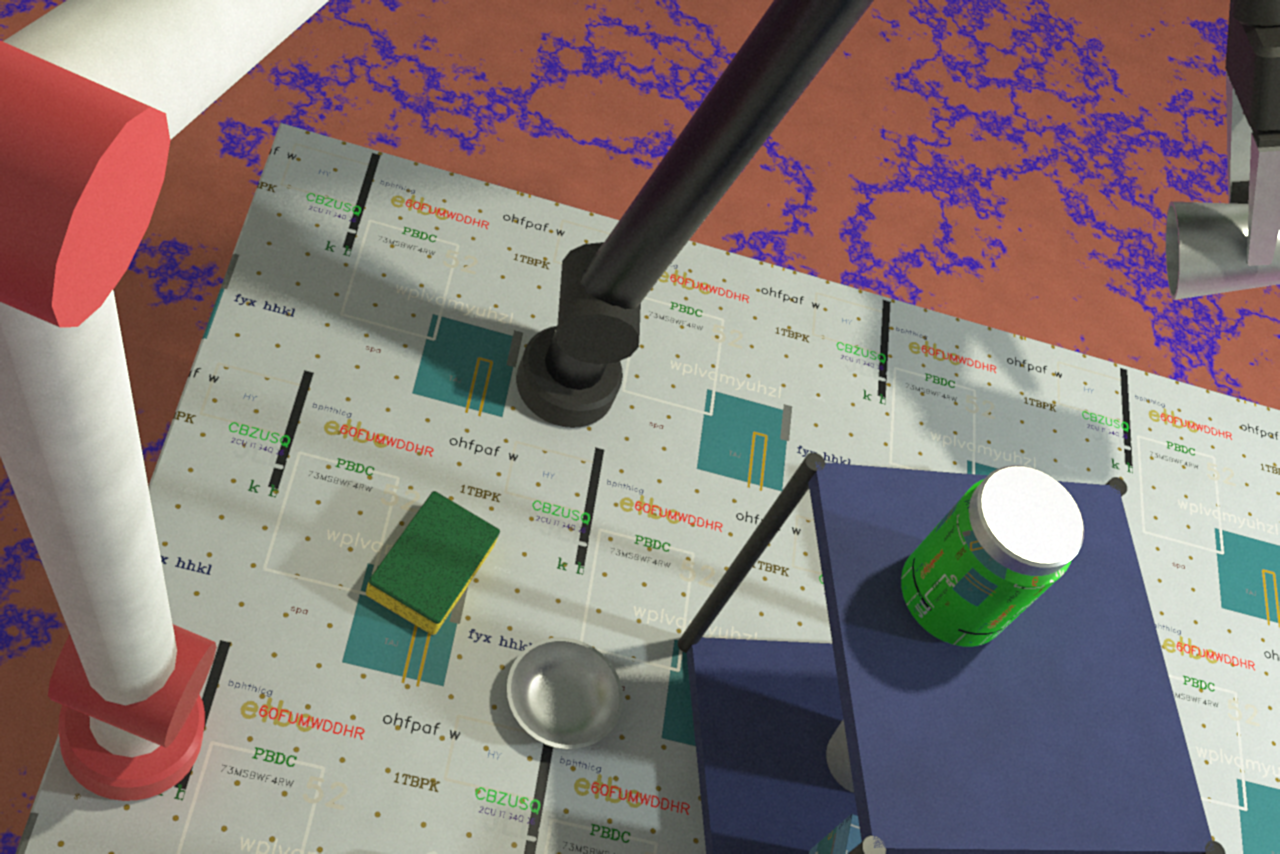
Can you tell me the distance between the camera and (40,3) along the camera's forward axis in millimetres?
2292

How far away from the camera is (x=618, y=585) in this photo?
129.1 centimetres

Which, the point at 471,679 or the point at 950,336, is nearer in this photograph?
the point at 471,679

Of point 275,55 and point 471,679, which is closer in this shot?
point 471,679

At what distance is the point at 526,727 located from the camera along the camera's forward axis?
1.18 meters

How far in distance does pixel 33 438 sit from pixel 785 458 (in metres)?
0.88

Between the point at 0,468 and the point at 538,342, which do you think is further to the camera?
the point at 0,468

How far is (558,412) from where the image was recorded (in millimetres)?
1336

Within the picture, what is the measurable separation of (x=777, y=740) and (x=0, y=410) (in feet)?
2.55

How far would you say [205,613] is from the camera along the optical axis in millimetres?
1184

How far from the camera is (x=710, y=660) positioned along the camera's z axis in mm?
1260

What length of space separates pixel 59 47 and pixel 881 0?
2472 millimetres

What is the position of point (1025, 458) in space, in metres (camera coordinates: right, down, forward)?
(0.356, 0.029, 1.479)

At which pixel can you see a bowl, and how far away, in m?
[564, 693], 1.224 m

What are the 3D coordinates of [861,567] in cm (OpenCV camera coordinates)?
(14.0, 8.9, 101.0)

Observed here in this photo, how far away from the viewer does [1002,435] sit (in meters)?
1.49

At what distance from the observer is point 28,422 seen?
1.936 feet

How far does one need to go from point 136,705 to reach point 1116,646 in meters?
0.62
